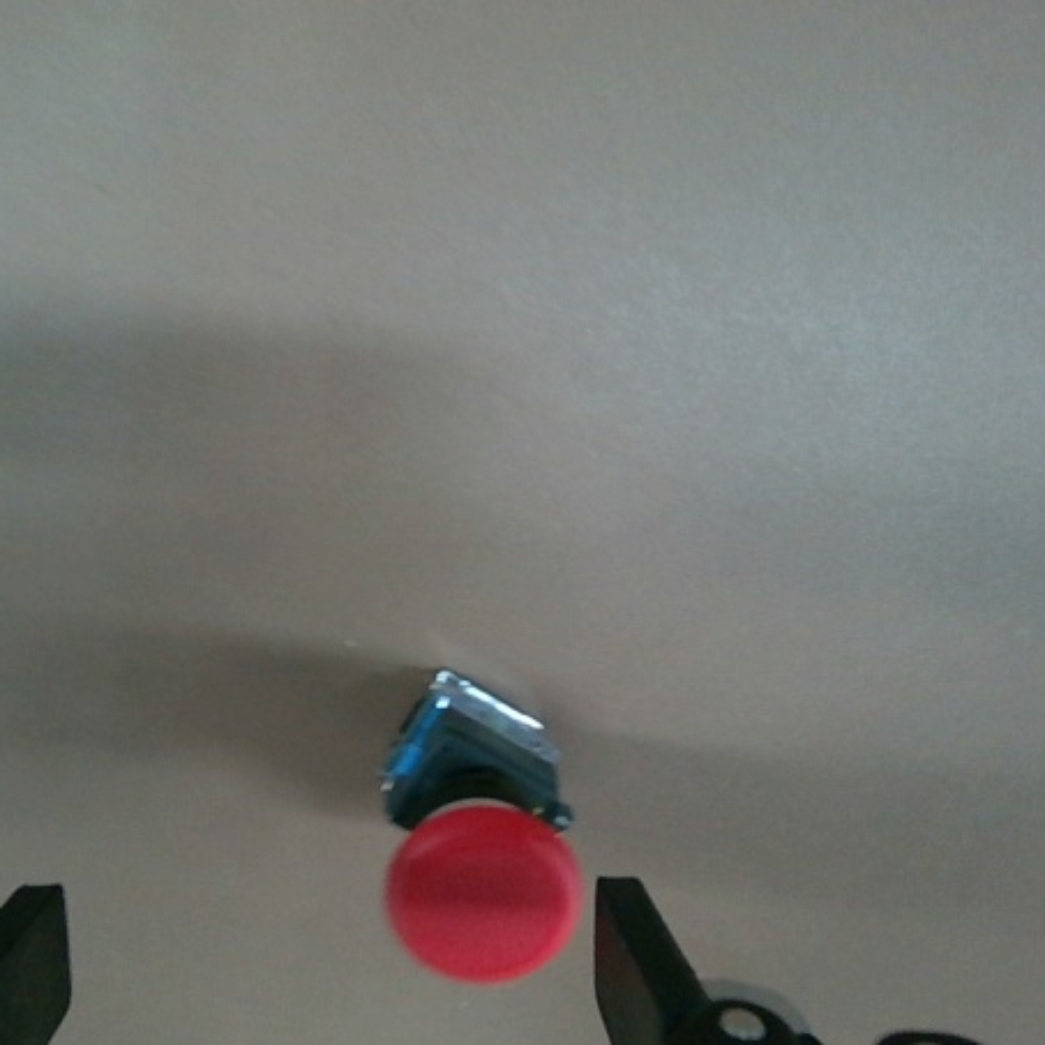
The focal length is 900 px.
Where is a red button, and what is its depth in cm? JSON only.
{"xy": [480, 882], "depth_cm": 17.1}
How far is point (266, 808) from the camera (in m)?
0.249
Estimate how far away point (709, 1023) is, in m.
0.105
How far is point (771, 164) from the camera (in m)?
0.204
